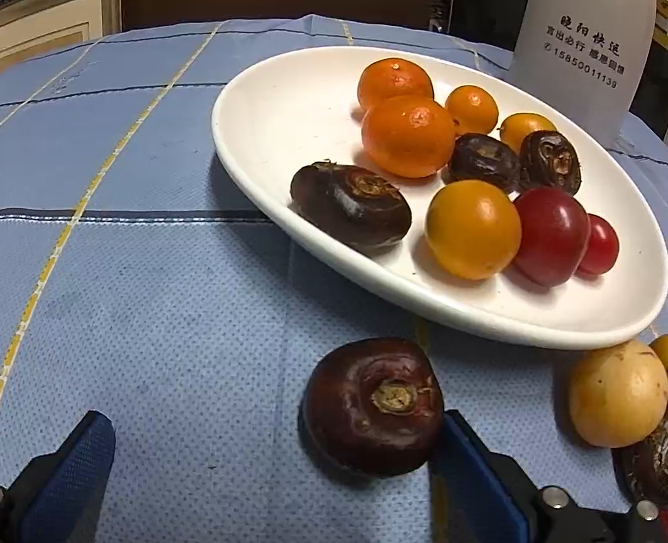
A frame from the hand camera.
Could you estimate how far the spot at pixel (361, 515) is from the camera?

roughly 10 cm

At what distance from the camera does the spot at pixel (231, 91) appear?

roughly 18 cm

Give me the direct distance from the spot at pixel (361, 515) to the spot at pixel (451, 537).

roughly 3 cm

